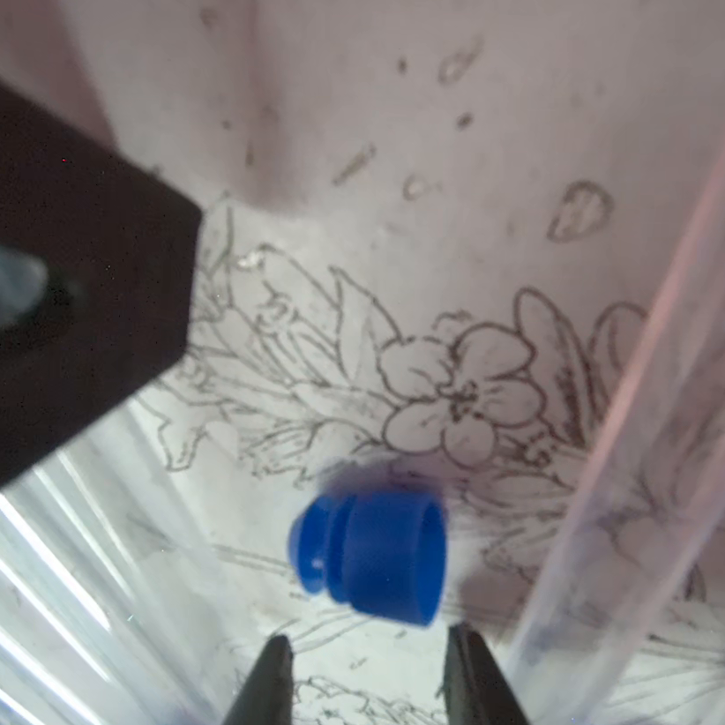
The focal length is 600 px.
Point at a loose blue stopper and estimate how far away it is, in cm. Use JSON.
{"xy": [370, 556], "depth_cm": 8.1}
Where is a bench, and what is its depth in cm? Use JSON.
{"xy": [366, 89], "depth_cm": 5.9}
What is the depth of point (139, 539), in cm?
10.7
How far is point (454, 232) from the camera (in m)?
0.065
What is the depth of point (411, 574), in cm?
8.0
